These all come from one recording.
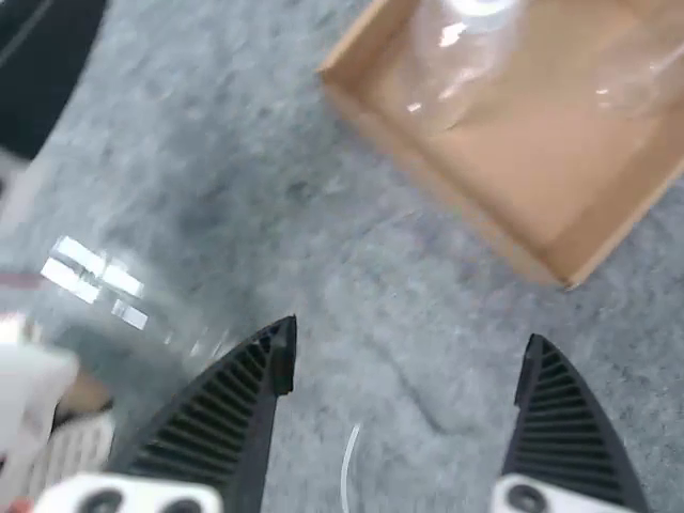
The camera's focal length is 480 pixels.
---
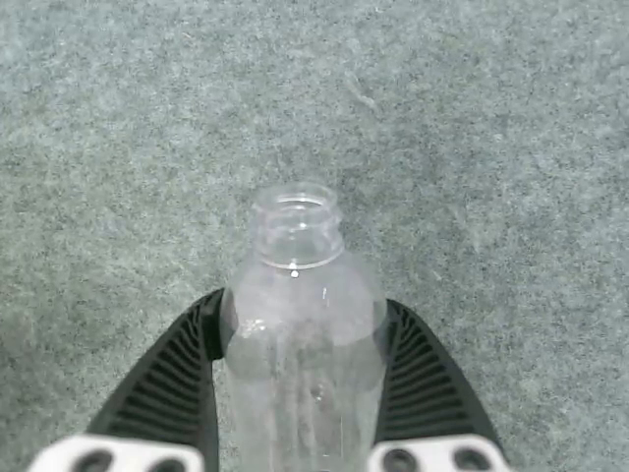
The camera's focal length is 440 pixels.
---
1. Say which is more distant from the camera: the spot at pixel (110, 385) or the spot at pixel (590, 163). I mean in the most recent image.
spot at pixel (590, 163)
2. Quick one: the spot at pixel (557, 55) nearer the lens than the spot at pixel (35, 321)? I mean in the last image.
no
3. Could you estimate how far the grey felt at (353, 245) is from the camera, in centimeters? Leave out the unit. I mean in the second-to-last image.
27.6
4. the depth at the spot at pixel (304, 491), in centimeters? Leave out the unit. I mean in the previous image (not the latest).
27.3
